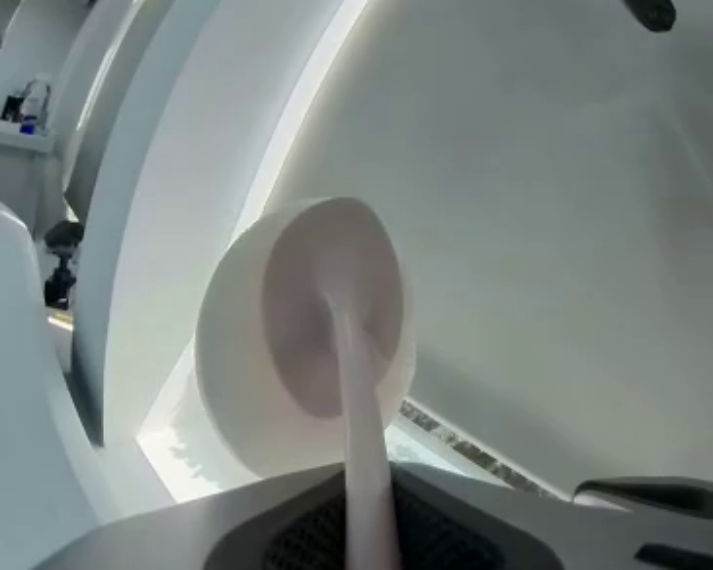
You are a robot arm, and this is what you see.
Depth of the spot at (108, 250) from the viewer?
32.0 cm
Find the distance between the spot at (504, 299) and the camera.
26.1 cm
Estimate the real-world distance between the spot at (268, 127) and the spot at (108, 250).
26.8 cm
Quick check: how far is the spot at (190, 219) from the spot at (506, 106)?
40.0 cm
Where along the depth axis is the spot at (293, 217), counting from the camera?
13.1 cm
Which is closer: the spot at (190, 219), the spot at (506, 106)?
the spot at (506, 106)
